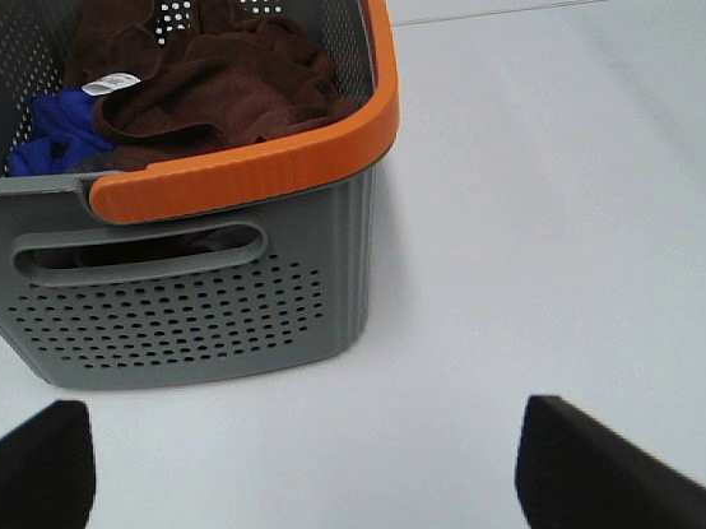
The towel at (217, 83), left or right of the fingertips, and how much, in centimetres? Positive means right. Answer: -6.0
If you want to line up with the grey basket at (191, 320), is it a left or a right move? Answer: left
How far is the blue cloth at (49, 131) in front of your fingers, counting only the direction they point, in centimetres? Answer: 38.4
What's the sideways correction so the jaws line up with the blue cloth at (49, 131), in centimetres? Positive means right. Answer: -18.6
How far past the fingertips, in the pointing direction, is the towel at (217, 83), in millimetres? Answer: 390
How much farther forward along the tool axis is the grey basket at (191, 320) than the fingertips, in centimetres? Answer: 22.5
